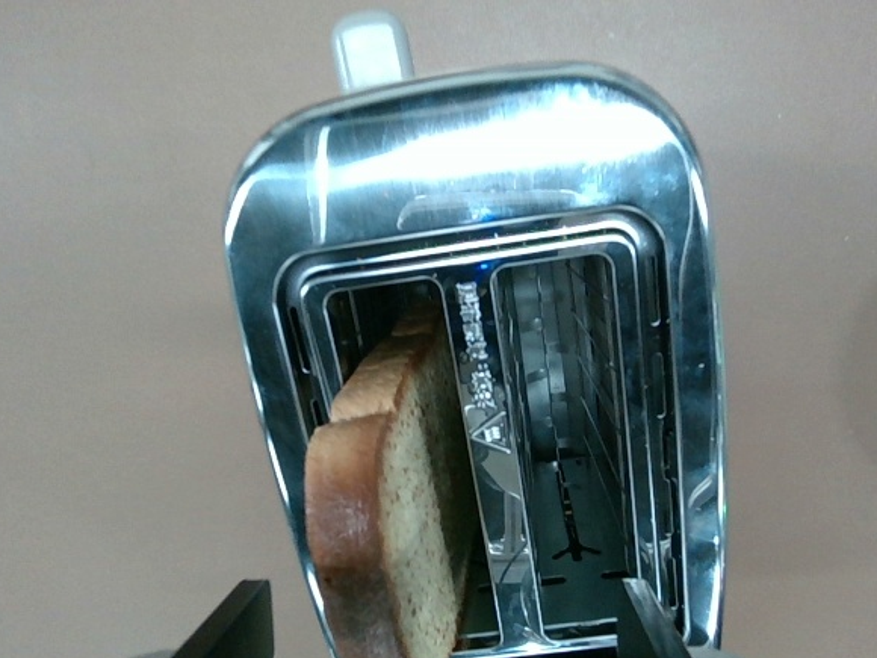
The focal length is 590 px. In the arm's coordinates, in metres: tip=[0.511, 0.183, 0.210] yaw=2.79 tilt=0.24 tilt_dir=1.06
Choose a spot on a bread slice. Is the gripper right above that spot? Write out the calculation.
Bread slice: pixel (393, 539)
Spot straight below the gripper: (463, 476)
Offset right in the image ≈ -0.014 m
Offset up in the image ≈ 0.017 m, after correcting for the viewing angle (in raw pixels, the point is below the landing spot)
Image right, in the arm's axes = (cos(yaw), sin(yaw)) = (cos(2.79), sin(2.79)) = (-0.939, 0.344)
Image up, in the arm's axes = (-sin(yaw), cos(yaw)) = (-0.344, -0.939)
Move = offset right × image right + offset up × image up = -0.014 × (-0.939, 0.344) + 0.017 × (-0.344, -0.939) = (0.007, -0.021) m
Goal = tip + move = (0.511, 0.183) + (0.007, -0.021) = (0.518, 0.162) m
Length of the move = √(0.007² + (-0.021)²) = 0.022 m
Lined up (within 0.02 m)? 0.022 ≥ 0.02, so no
